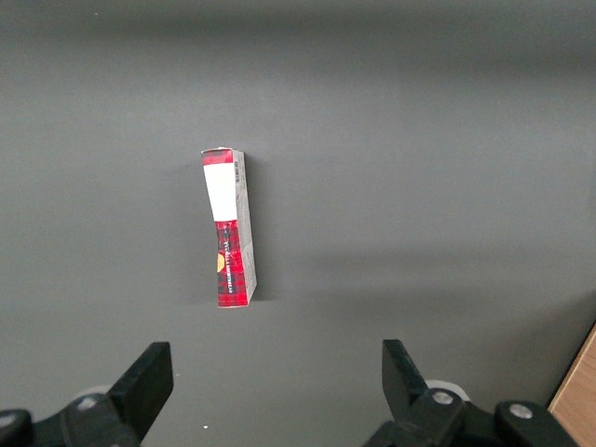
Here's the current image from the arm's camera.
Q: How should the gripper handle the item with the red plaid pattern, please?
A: Grip it gently across its narrow sides so that it doesn't get crushed.
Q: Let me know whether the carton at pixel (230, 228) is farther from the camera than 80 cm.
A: No.
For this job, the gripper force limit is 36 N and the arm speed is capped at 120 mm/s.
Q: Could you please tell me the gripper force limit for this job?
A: The gripper force limit is 36 N.
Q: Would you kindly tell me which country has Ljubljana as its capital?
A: Slovenia
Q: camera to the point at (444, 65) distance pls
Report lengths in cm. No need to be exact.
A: 49
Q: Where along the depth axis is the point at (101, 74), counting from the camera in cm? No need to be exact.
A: 49
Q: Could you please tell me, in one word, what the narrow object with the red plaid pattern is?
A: Box
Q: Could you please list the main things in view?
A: Narrow box, black gripper fingers, wooden edge, grey surface
